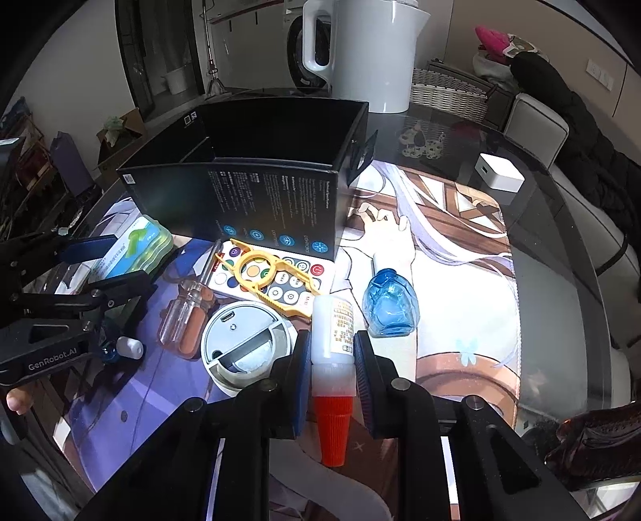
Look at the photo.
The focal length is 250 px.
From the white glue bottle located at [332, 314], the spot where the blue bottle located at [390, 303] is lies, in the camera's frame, 33 mm to the right, 3 mm up and 19 mm forward.
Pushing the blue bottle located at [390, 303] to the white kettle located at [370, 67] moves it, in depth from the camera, farther
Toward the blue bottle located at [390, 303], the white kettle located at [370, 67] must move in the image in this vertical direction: down.
